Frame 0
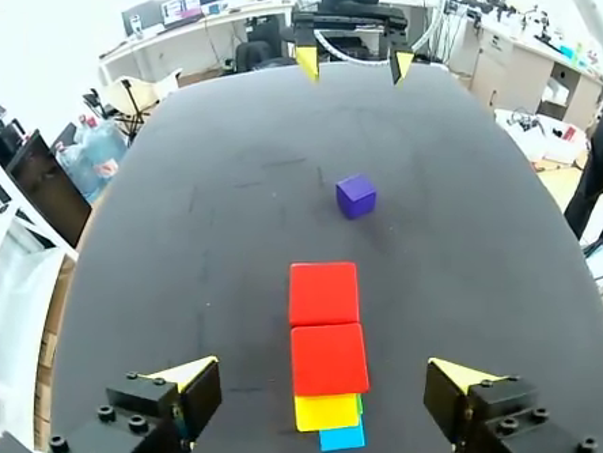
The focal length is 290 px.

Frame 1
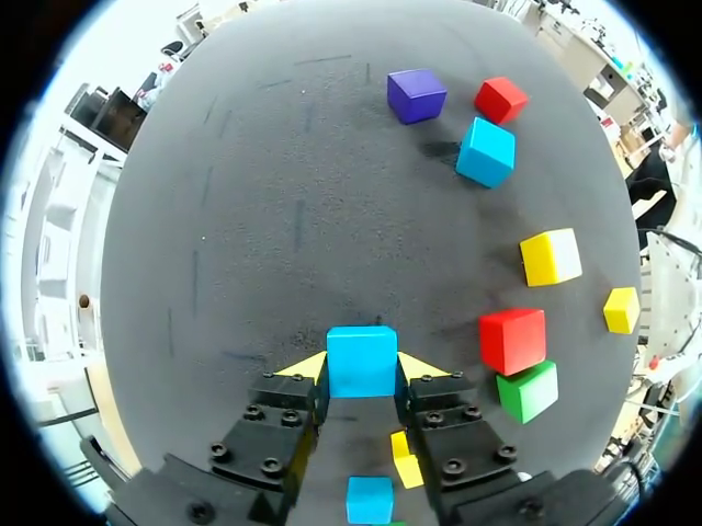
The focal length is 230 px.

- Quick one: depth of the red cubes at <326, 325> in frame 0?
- roughly 4.6 inches
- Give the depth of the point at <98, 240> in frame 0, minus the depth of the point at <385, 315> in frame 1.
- 7.9 inches
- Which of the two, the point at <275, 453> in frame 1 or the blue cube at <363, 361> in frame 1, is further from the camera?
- the blue cube at <363, 361> in frame 1
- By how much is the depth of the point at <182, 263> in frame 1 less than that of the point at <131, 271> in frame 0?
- 6.0 inches
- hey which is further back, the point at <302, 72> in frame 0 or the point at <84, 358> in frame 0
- the point at <302, 72> in frame 0
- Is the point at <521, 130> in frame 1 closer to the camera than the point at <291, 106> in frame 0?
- yes
